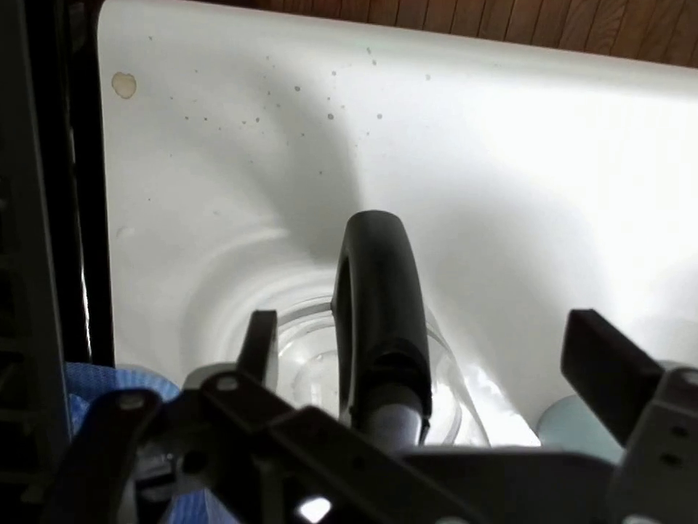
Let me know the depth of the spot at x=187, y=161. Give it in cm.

28.0 cm from the camera.

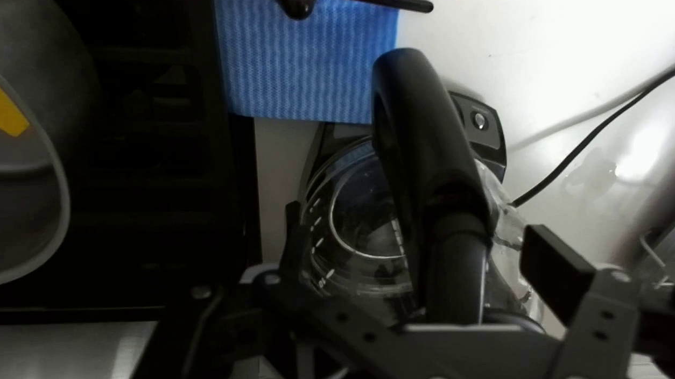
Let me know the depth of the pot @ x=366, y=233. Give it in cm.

24.0 cm from the camera.

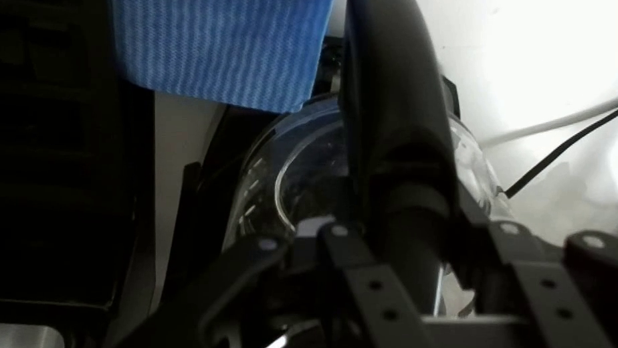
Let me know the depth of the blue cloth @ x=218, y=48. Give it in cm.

27.6 cm from the camera.

